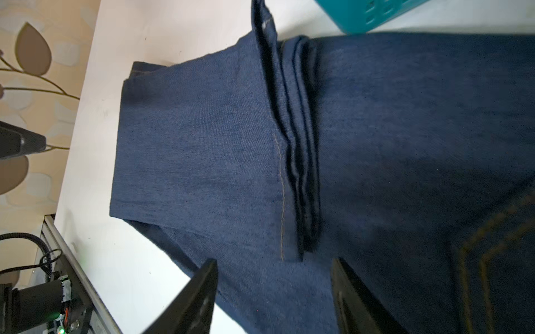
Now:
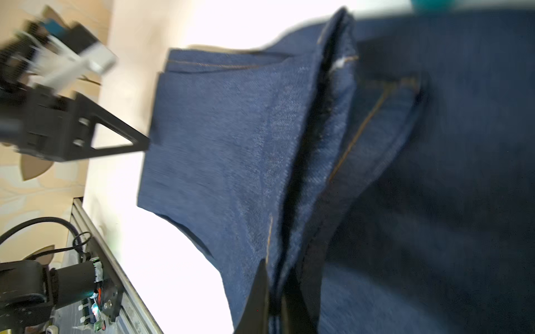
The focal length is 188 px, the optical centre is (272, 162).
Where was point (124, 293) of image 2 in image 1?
[94, 311]
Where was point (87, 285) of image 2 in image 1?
[53, 306]
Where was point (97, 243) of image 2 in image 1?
[68, 261]
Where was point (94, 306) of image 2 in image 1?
[60, 329]
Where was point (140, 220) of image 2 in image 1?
[113, 233]
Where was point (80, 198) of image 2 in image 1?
[52, 215]
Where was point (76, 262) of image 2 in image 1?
[43, 282]
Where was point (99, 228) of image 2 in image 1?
[70, 245]
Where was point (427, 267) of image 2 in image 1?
[355, 250]
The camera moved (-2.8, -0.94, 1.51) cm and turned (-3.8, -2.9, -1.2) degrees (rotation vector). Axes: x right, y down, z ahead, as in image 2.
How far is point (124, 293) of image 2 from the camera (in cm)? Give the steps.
In image 1: (94, 311)
Lens distortion: small, but non-square pixels can throw off triangulation
Depth by eye ~ 33.6 cm
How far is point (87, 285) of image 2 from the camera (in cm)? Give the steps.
In image 1: (53, 306)
Lens distortion: small, but non-square pixels can throw off triangulation
Depth by eye ~ 35.8 cm
